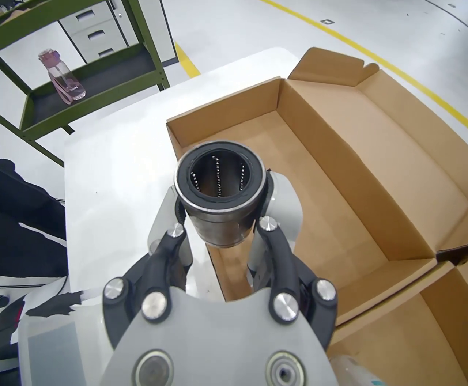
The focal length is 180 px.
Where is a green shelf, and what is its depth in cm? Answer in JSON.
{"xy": [85, 80], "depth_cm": 84.3}
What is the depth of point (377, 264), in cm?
20.9
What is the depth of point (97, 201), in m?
0.313
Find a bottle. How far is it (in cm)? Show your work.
Location: (61, 77)
Edges: (52, 82), (70, 70)
Size in the image = √((70 − 52)² + (82 − 70)²) = 22 px
Real size ≈ 9.2 cm
Distance from the camera = focal length × real size / size in the image = 180 × 9.2 / 22 = 75.3 cm
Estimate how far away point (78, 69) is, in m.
0.824
